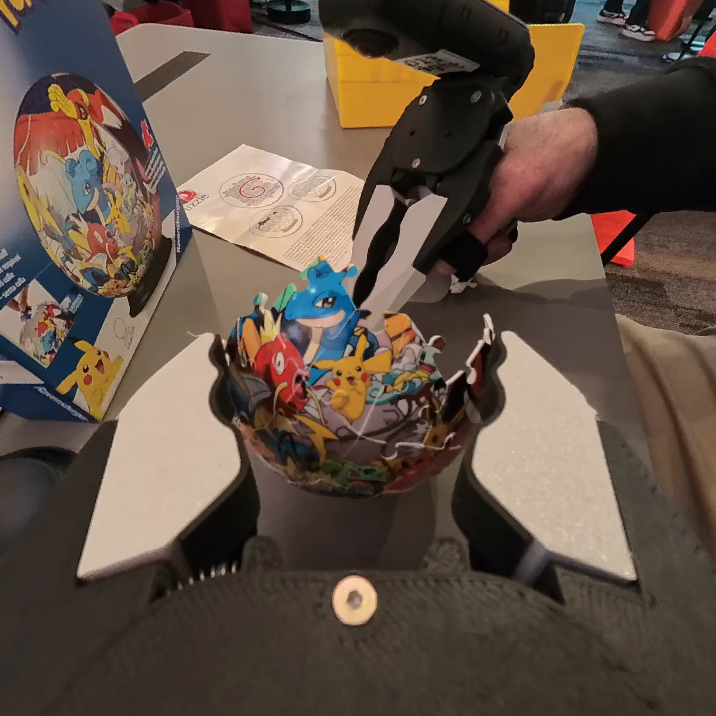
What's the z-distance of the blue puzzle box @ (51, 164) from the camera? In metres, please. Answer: 0.174 m.
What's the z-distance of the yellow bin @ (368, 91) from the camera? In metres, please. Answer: 0.414 m.
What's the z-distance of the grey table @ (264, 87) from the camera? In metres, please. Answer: 0.512 m.
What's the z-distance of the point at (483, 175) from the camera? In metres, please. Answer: 0.181 m.
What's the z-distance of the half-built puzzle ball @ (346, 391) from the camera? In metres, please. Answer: 0.112 m.
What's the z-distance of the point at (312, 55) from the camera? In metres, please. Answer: 0.589 m.
